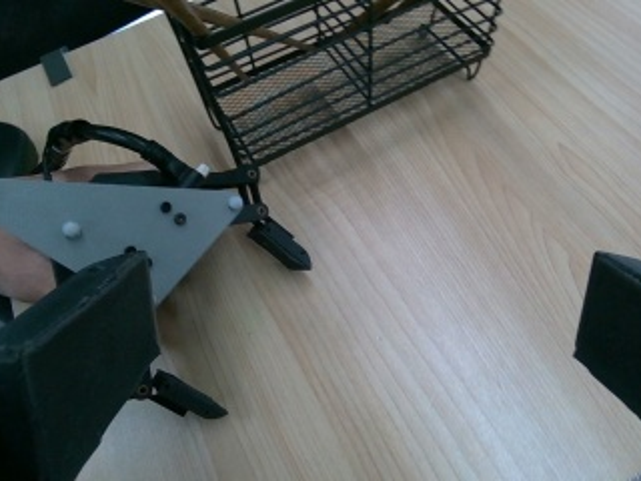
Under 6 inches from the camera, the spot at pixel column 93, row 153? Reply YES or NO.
NO

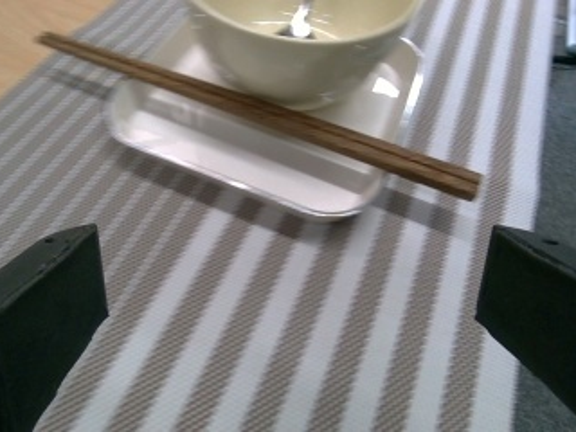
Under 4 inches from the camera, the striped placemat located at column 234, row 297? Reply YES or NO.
NO

